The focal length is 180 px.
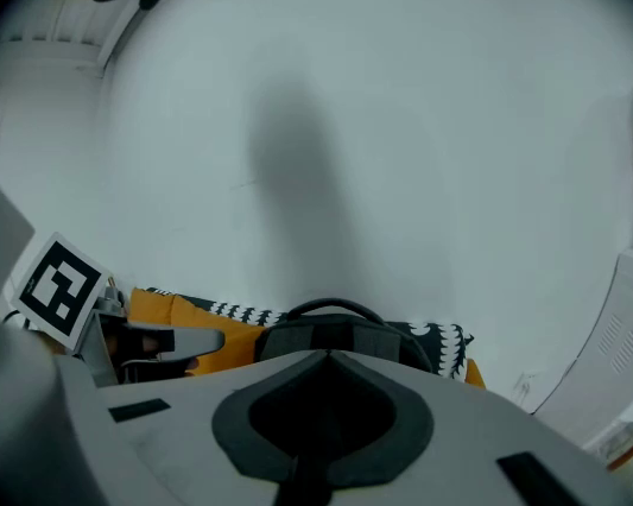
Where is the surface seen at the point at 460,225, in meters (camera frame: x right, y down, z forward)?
(0.292, -0.061, 0.303)

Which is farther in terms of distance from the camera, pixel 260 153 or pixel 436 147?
pixel 260 153

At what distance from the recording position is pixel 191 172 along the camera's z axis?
20.10 inches

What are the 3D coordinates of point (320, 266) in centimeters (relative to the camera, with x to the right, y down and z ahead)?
(0.9, 3.3, 43.9)

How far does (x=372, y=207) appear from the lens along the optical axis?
361 millimetres

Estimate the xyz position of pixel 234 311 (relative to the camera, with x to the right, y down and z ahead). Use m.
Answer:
(-0.276, 0.194, 0.557)

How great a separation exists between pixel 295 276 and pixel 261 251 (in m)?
0.116

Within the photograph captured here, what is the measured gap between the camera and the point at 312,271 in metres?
0.449

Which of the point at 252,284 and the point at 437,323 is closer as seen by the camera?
the point at 437,323

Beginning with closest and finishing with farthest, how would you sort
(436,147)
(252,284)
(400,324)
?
(436,147)
(400,324)
(252,284)

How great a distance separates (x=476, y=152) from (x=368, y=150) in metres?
0.220

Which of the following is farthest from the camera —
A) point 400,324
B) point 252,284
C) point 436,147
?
point 252,284

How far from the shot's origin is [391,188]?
0.338 m

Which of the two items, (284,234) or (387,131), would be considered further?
(284,234)

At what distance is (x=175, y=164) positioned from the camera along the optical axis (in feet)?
1.736

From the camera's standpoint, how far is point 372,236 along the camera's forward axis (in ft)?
1.238

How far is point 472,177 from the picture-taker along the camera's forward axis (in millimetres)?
270

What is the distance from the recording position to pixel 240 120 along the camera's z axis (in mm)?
408

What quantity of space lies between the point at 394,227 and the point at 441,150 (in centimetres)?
18.4

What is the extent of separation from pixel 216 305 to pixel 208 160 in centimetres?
49.2

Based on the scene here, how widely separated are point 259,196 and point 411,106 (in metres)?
0.399

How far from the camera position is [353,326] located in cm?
24.5

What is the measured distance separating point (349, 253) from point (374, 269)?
0.221 feet
